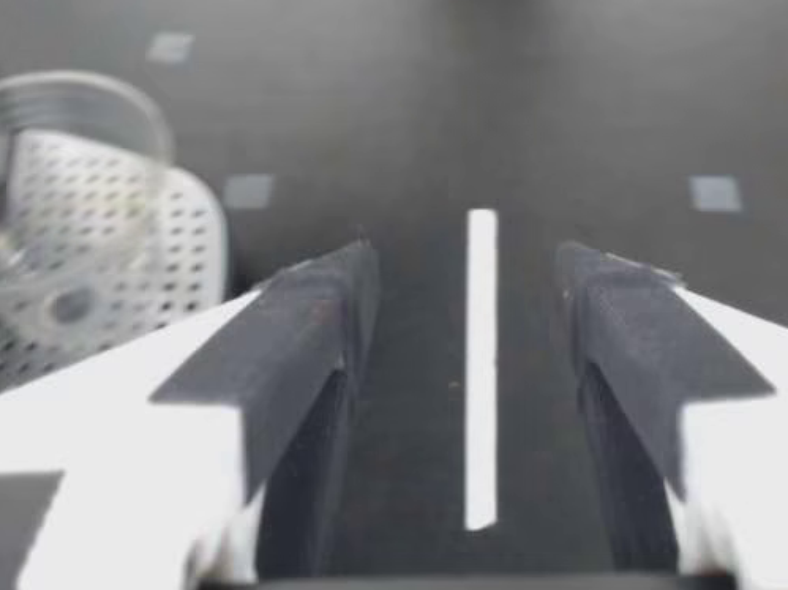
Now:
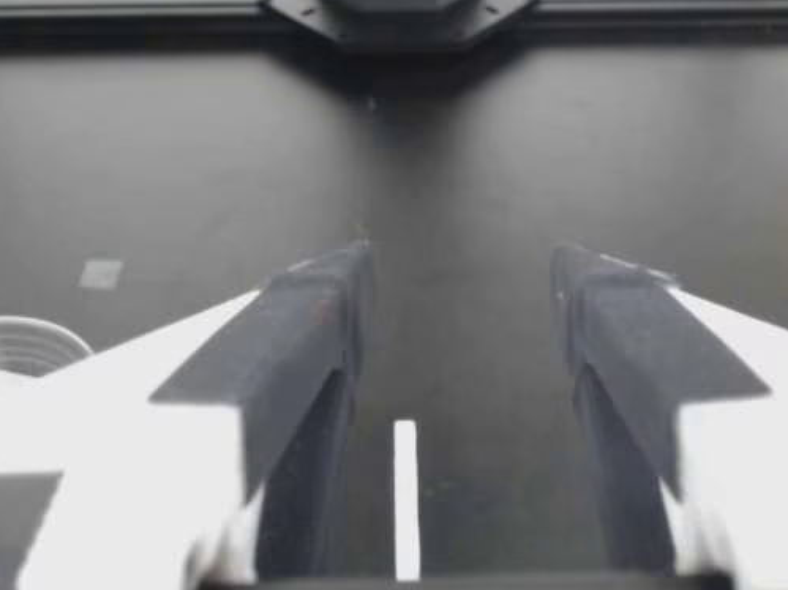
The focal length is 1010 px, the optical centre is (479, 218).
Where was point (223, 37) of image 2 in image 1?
out of view
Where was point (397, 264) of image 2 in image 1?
[481, 50]
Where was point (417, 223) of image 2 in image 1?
[504, 7]
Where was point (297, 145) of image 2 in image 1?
out of view
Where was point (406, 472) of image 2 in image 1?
[482, 264]
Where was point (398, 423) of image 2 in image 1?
[476, 214]
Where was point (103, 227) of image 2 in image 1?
[174, 0]
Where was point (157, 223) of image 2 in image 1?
out of view
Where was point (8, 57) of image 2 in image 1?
out of view
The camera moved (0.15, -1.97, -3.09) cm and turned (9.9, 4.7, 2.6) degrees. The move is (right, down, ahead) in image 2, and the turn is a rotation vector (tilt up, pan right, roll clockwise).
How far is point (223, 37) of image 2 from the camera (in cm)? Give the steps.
In image 1: out of view, so can't triangulate
Depth by eye ≈ 66.5 cm
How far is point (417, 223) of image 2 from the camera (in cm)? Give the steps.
In image 1: (504, 7)
Lens distortion: small
Without the rotation = (504, 7) rotated by (-9.9, -4.7, -2.6) degrees = (416, 185)
Disparity in y = 185 - 223 = -38 px
Pixels from centre = 185 - 218 = -33 px
Depth = (focal length · move down - pixels from centre · move ahead) / disparity = (1010 · (-1.97) - (-33) · (-3.09)) / (-38) = (-1989.7 - 101.97) / (-38) = -2091.67 / (-38) = 55.0 cm
